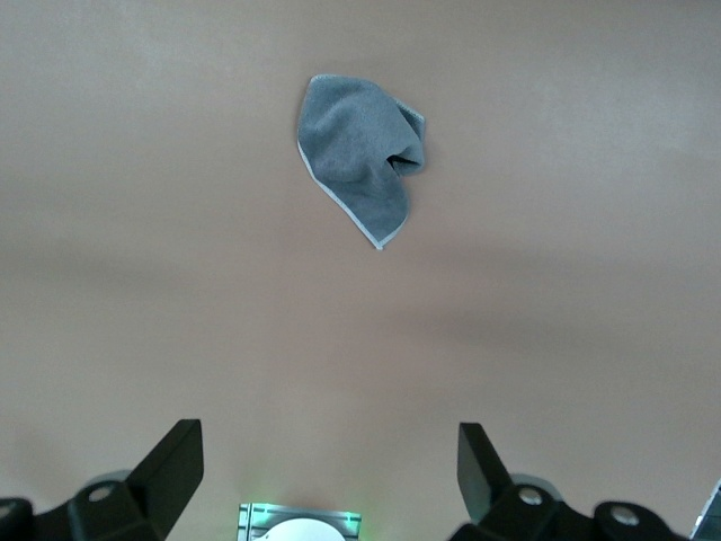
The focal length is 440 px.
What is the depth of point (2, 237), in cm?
55.0
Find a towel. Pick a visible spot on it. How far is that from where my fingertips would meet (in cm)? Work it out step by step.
Where the fingertips would meet: at (334, 431), depth: about 16.4 cm
Towel: at (358, 135), depth: about 50.8 cm
Ahead = object depth - fingertip depth = 50.8 - 16.4 = 34.4 cm
Right of the fingertips: about 0.5 cm
Down from the fingertips: about -21.9 cm
Straight-line distance = sqrt(ahead^2 + right^2 + down^2) = sqrt(34.4^2 + 0.5^2 + (-21.9)^2) = 40.8 cm
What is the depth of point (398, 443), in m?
0.672
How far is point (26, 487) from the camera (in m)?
0.671
